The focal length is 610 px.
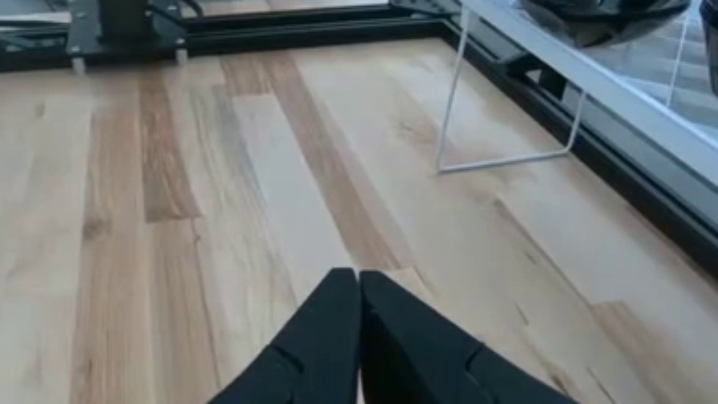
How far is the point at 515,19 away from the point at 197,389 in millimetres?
270

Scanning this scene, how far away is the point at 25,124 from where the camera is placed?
51.9cm

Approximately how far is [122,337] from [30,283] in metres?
0.08

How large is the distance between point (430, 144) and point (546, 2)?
8.82 inches

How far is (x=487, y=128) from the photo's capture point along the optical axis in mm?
568

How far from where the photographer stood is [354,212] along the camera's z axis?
45.0 centimetres

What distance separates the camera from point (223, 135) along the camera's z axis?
525 mm

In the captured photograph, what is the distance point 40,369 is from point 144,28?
1.371 ft

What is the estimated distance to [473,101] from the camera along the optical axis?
60.9cm

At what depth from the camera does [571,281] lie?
1.341 ft

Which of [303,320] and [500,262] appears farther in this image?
[500,262]

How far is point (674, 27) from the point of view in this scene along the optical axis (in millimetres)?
372

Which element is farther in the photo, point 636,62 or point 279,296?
point 279,296

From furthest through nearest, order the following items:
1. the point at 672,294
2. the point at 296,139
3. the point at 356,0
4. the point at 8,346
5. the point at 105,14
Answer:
1. the point at 356,0
2. the point at 105,14
3. the point at 296,139
4. the point at 672,294
5. the point at 8,346

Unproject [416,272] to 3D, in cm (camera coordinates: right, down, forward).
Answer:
(3.6, 4.5, 40.3)

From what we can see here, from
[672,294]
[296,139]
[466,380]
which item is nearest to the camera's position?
[466,380]

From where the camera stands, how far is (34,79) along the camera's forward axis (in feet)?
1.93

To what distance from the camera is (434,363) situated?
0.07 meters

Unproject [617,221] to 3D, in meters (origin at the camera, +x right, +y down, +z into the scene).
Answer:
(0.187, 0.014, 0.464)

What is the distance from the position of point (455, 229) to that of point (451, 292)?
0.07 metres

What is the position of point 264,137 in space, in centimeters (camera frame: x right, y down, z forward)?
(-8.3, -5.6, 52.6)

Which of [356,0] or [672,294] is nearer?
[672,294]

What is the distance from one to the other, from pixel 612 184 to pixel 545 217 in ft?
0.26
